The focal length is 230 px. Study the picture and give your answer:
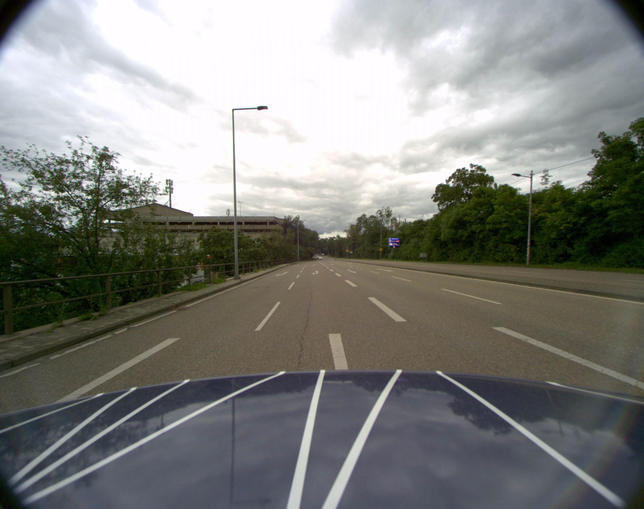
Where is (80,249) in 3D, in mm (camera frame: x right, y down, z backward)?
(-6988, -220, -6522)

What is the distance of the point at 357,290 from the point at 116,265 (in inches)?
413

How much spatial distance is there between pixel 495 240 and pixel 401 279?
15630 mm

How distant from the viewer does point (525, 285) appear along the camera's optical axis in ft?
31.4

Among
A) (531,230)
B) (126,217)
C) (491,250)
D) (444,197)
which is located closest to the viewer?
(126,217)

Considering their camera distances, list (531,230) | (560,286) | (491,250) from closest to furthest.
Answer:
1. (560,286)
2. (531,230)
3. (491,250)

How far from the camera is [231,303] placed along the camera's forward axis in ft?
27.9

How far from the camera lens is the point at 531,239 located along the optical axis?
19699mm

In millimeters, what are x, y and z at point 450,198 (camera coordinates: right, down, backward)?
(16986, -7783, -30189)

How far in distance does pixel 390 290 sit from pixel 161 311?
29.3ft

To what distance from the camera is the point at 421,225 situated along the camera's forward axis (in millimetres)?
43401

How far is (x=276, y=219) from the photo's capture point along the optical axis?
75922 millimetres

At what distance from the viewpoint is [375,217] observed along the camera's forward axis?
2824 inches

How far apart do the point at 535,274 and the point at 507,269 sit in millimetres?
5029

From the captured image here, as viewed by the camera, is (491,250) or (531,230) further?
(491,250)

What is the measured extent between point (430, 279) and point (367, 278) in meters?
4.08

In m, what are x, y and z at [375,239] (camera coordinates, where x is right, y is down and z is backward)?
(15.52, -5.18, -66.69)

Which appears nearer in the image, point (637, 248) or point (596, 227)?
point (637, 248)

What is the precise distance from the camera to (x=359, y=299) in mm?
8536

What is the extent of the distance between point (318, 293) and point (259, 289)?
148 inches

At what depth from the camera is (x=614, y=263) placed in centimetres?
1429

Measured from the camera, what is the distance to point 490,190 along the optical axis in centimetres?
2353

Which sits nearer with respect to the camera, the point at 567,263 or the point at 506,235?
the point at 567,263
